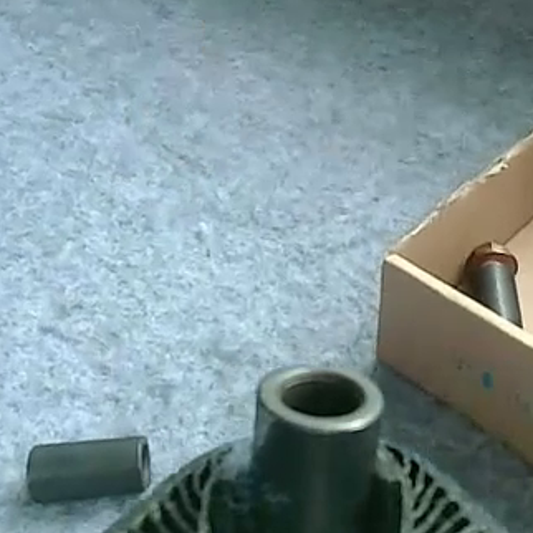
The real width of the spare sleeve located at (x=85, y=467) is roughly two centimetres.
The estimated depth of the spare sleeve located at (x=85, y=467) from the camera is twenty-three centimetres.
